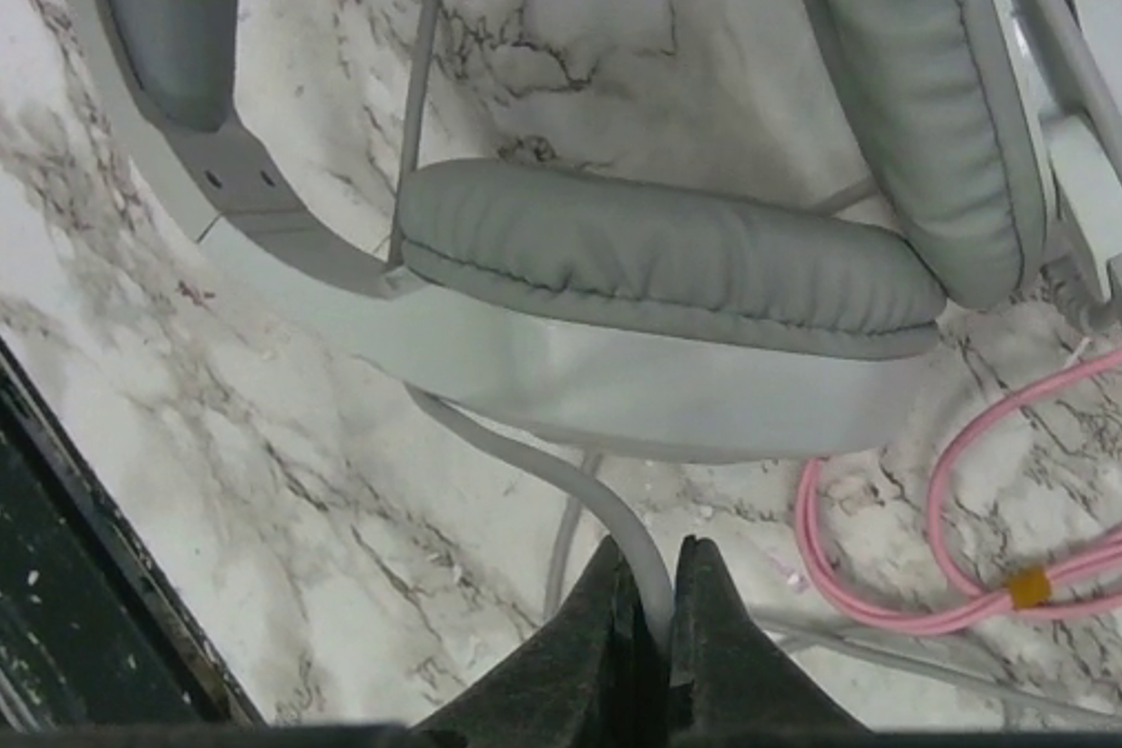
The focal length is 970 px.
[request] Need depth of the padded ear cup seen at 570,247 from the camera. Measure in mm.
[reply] around 163 mm
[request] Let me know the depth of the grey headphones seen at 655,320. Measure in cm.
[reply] around 16.4 cm
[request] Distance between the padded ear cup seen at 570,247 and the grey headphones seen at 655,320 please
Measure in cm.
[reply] around 1.9 cm
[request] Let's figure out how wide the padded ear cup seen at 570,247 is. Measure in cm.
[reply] around 2.5 cm
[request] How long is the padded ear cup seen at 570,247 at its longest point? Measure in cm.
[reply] around 10.4 cm
